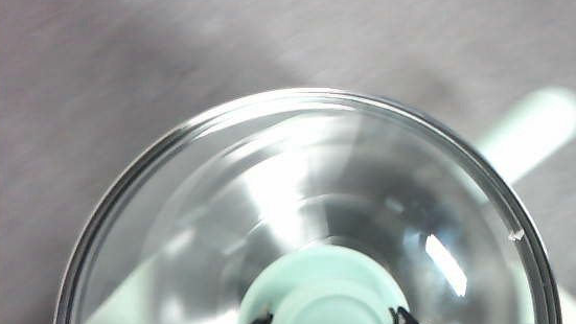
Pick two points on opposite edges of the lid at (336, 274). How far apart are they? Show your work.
Actual size ~ 15.9 cm
Endpoints: (66, 274), (550, 274)
Size in pixels = 550 - 66 = 484 px
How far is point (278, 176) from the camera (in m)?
0.183
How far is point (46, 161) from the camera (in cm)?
33.6
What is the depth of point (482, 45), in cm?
38.1
